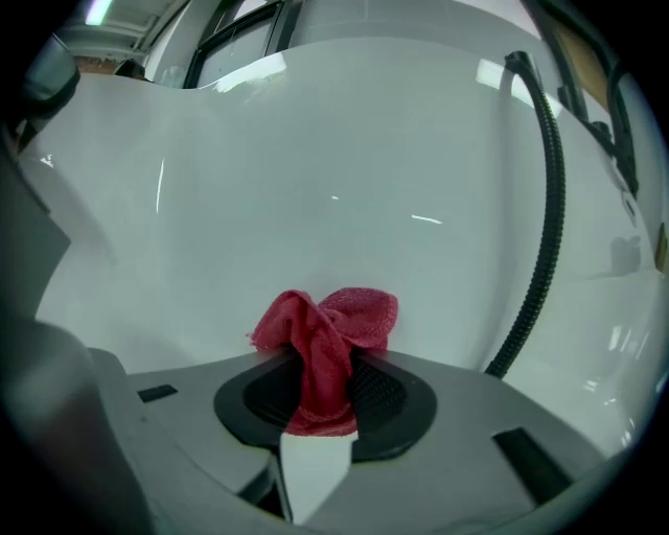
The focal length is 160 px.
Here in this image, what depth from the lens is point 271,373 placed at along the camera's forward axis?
0.226 feet

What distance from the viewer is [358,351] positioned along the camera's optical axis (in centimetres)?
9.1

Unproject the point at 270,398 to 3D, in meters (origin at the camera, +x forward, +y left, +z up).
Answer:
(0.067, 0.034, -0.070)

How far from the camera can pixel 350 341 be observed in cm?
9.0

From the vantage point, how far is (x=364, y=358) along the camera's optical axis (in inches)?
3.25

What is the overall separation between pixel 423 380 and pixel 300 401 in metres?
0.085

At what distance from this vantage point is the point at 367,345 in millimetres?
90

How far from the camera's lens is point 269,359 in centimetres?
7.8

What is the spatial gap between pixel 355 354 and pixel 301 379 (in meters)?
0.043

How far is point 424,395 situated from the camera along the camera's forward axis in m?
0.048

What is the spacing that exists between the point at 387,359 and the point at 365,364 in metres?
0.013

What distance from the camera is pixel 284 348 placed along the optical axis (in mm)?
96

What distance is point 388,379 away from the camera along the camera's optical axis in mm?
65

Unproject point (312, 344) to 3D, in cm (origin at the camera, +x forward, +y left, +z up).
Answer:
(9.1, 1.3, -4.7)

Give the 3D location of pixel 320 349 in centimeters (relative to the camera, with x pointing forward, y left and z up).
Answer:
(8.9, 0.8, -5.0)
